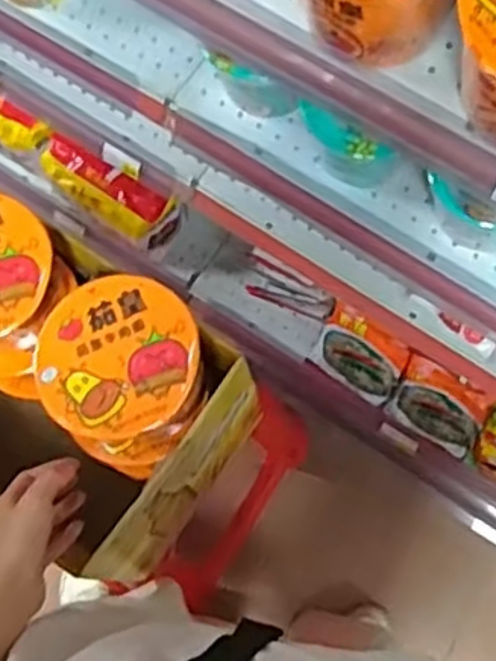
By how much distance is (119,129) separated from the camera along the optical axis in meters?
1.160

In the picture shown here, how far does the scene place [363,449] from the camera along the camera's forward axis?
4.642 feet

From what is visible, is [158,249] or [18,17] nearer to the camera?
[18,17]

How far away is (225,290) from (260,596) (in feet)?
1.615

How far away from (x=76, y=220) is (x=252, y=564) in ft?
2.028

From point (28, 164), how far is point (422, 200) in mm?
682

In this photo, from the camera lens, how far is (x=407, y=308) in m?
1.064

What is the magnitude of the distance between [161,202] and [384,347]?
37.3 cm

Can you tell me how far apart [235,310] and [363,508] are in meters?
0.385

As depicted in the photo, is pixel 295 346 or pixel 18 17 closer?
pixel 18 17

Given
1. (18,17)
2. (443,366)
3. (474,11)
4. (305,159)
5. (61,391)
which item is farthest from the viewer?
(443,366)

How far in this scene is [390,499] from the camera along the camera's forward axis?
1392 millimetres

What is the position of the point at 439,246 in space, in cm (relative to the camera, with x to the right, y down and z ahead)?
(19.7, -8.7, 87.8)

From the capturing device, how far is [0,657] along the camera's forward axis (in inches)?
22.25

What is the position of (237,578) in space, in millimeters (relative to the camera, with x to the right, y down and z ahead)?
(-15, 398, 1405)

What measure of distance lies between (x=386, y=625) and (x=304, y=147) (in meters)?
0.807

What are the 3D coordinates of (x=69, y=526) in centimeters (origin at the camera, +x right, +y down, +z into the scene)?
(-14.3, 15.8, 71.2)

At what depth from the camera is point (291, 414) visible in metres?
1.450

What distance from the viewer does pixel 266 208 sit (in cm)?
112.6

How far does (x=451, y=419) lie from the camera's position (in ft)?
3.915

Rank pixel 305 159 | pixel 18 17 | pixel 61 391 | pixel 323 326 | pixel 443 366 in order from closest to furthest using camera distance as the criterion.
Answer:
pixel 61 391
pixel 305 159
pixel 18 17
pixel 443 366
pixel 323 326

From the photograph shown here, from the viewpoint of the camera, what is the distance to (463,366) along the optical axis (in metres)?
1.146
